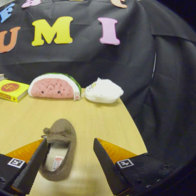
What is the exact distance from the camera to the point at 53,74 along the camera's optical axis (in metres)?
0.478

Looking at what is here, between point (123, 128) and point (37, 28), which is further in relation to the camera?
point (37, 28)

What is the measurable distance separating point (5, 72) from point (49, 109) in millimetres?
796

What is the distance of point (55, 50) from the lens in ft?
2.100

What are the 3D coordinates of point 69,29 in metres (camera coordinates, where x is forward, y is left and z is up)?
(0.564, 0.179, 0.627)

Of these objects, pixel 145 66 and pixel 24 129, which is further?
pixel 145 66

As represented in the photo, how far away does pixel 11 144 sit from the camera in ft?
0.594

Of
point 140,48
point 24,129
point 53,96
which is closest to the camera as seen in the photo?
point 24,129

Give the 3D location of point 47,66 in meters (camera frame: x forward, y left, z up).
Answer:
(0.690, 0.403, 0.301)

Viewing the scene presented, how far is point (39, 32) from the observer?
1.711ft

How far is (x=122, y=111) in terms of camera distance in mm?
451

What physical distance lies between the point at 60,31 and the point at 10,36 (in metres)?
0.533

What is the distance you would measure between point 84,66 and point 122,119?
22.19 inches

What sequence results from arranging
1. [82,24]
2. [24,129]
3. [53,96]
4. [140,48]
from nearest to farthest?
[24,129] → [53,96] → [82,24] → [140,48]

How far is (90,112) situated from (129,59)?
24.71 inches

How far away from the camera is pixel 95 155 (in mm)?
229

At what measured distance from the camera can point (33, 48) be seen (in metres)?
0.588

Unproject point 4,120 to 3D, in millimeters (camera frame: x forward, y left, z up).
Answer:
(263, 393, -121)

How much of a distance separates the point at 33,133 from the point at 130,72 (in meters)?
0.823

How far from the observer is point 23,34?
1.595 feet

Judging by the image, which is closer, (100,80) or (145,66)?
(100,80)

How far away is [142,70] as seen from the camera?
2.497ft

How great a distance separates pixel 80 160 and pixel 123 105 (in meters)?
0.372
